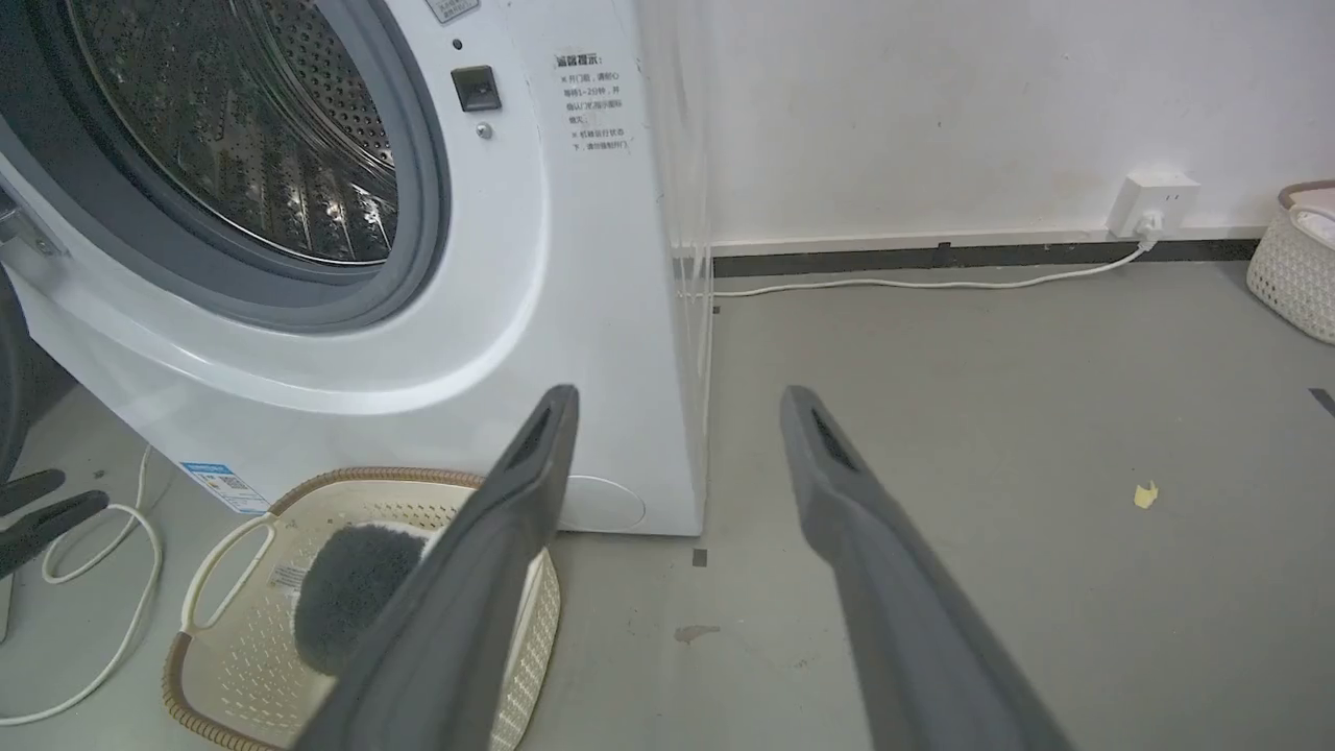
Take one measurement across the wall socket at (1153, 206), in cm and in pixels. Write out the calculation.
Real size ≈ 10.7 cm
Opposite edges: (1120, 191), (1182, 220)
Size in the image = sqrt((1182 - 1120)^2 + (220 - 191)^2) = 68 px
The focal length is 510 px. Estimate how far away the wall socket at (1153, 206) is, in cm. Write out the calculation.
Depth = focal length * real size / size in the image = 510 * 10.7 / 68 = 80.2 cm
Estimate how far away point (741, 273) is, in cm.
93.8
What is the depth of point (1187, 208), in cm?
73.9
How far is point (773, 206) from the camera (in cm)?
85.8
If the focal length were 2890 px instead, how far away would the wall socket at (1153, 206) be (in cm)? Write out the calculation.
Depth = focal length * real size / size in the image = 2890 * 10.7 / 68 = 454.7 cm
